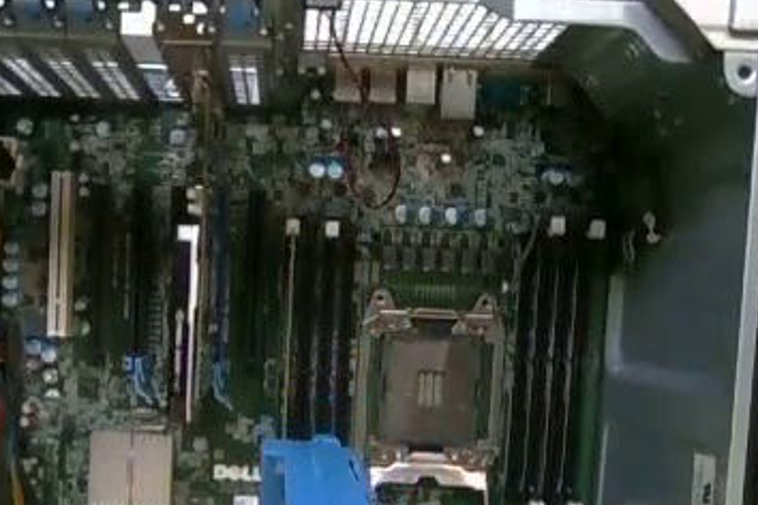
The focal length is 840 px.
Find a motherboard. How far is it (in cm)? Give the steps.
Location: (365, 274)
Edge pixels: (19, 384), (597, 370)
Apparent size = sqrt((597 - 19)^2 + (384 - 370)^2) = 578 px
Physical size: about 31.0 cm
Depth = focal length * physical size / apparent size = 840 * 31.0 / 578 = 45.1 cm
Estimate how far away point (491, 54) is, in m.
0.393
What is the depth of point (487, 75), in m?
0.421
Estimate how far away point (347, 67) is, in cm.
41.4
